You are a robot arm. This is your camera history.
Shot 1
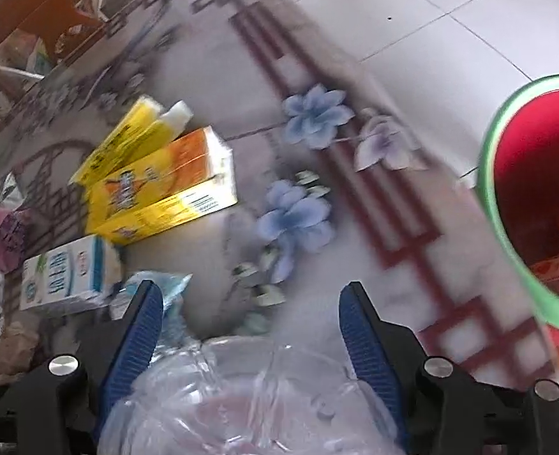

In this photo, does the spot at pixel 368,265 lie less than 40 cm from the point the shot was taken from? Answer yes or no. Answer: yes
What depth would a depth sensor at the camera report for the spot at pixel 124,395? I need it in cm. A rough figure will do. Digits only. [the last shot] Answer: 8
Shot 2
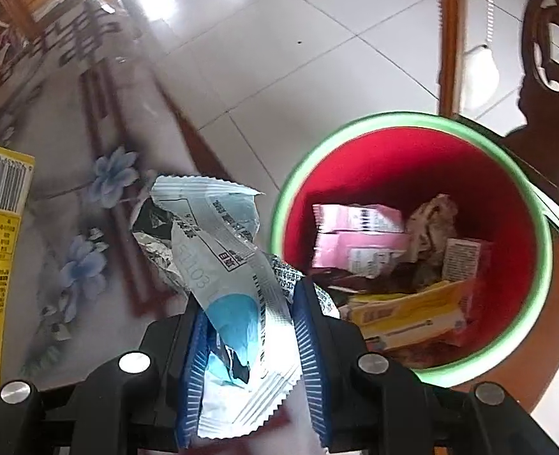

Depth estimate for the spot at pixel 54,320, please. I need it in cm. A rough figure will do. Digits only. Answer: 28
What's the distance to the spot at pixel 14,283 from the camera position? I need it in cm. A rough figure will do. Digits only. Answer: 31
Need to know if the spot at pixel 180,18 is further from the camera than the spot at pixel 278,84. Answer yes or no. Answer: yes
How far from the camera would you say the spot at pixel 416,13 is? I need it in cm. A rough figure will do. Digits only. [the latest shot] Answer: 133
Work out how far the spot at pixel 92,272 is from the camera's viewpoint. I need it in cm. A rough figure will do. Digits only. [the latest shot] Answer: 29
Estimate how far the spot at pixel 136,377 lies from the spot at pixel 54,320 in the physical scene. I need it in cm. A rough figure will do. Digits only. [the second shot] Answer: 26
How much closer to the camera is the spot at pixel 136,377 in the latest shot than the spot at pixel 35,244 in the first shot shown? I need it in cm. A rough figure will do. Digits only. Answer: 32
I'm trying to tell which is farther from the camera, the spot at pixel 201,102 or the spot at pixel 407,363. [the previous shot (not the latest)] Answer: spot at pixel 201,102
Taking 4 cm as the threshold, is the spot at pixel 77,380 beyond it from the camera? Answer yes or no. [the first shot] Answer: yes
